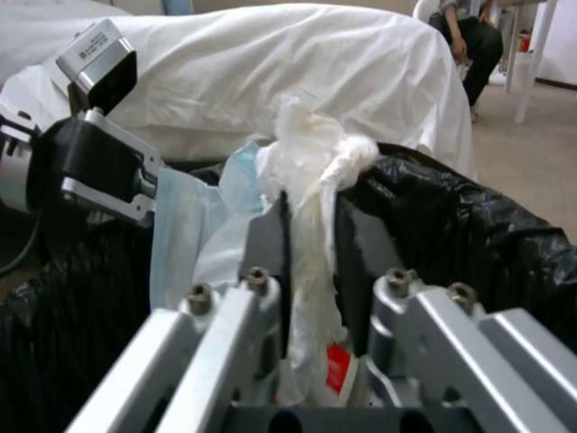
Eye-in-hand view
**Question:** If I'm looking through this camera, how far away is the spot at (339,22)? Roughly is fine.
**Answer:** Roughly 23in from the viewpoint.

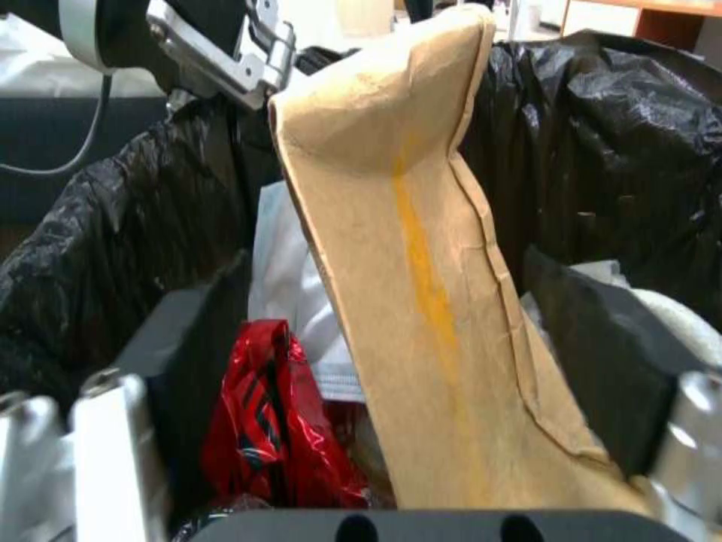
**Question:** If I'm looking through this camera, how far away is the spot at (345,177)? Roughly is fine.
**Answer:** Roughly 5in from the viewpoint.

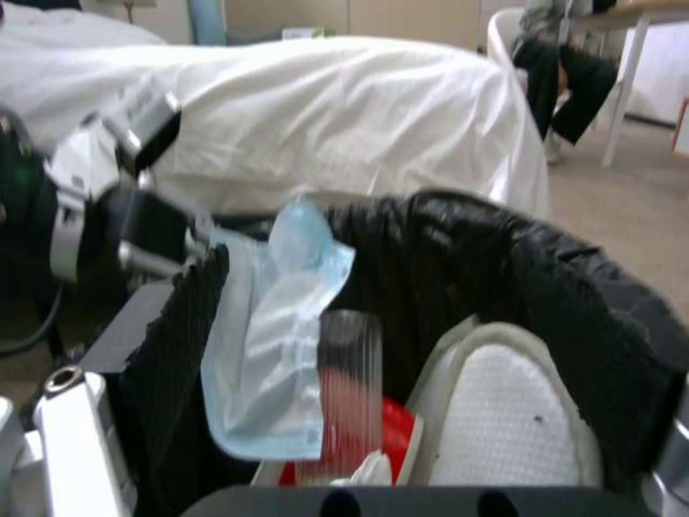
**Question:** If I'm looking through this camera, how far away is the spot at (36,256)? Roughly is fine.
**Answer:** Roughly 8in from the viewpoint.

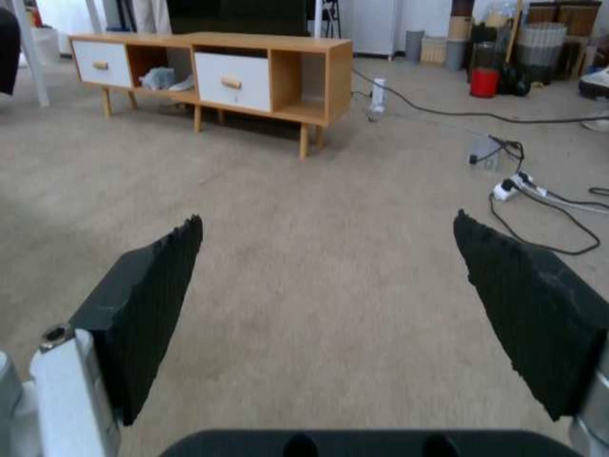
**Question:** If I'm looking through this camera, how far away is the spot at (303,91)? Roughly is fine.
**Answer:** Roughly 68in from the viewpoint.

